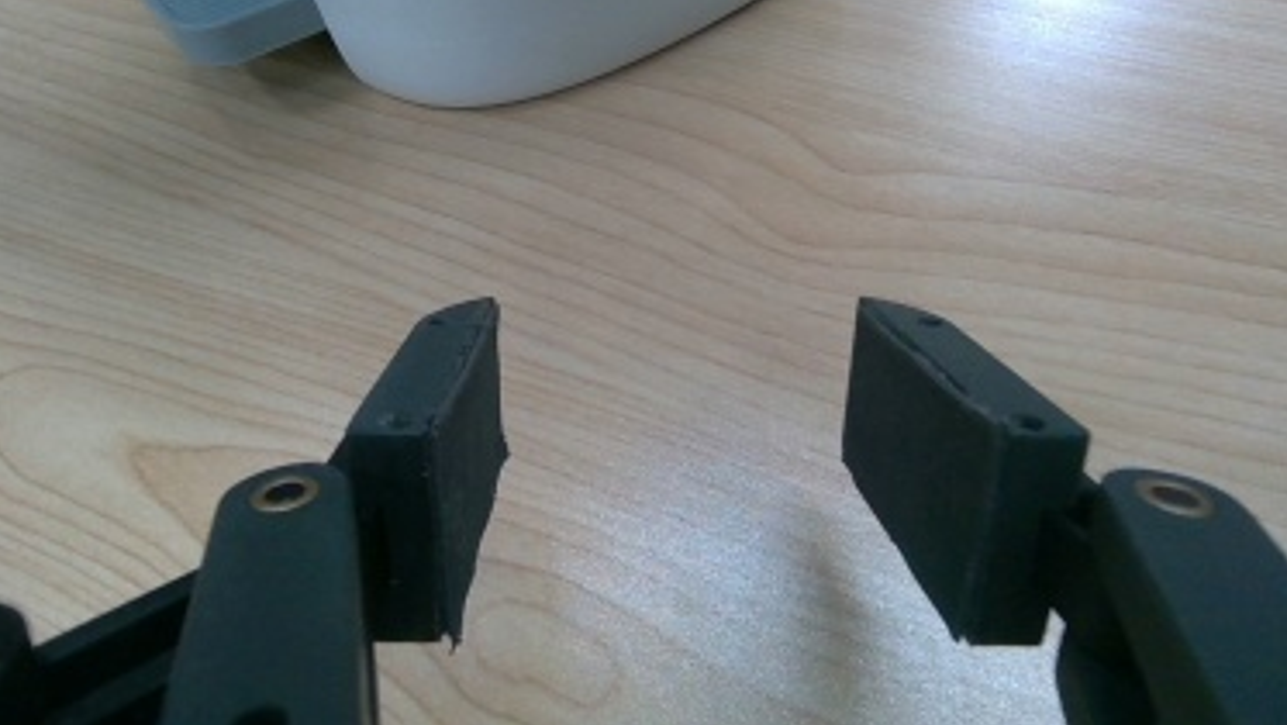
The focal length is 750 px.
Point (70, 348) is 0.00 m above the tabletop.
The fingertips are 0.03 m off the tabletop.
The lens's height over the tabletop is 0.12 m.
